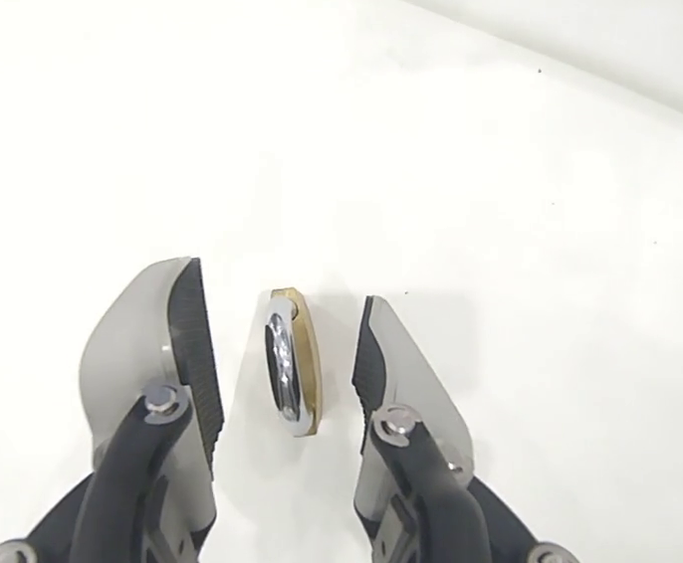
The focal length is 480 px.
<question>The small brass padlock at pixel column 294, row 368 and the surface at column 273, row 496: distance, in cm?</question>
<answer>6.6 cm.</answer>
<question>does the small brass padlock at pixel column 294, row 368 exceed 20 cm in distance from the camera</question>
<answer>No.</answer>
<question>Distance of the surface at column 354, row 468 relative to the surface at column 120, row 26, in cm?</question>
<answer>19.7 cm.</answer>
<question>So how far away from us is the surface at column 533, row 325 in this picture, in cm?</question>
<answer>17.6 cm.</answer>
